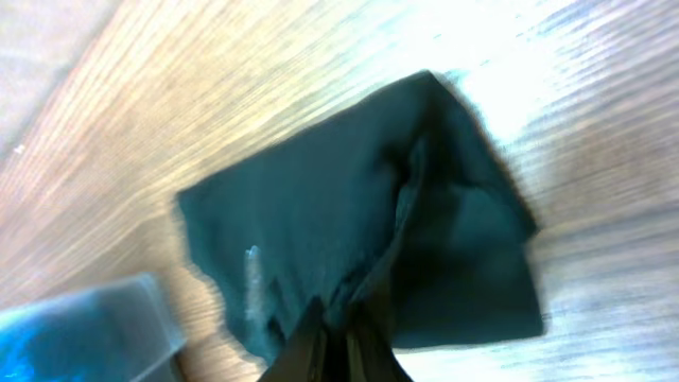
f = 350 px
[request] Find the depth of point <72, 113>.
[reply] Approximately 12.3 in.
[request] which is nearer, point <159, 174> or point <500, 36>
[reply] Point <500, 36>.
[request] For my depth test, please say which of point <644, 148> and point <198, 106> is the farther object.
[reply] Point <198, 106>.
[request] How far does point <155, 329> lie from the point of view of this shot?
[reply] Approximately 10.5 in.
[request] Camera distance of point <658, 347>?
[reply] Approximately 5.5 in.
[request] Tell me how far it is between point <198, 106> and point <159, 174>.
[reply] Approximately 2.7 in.
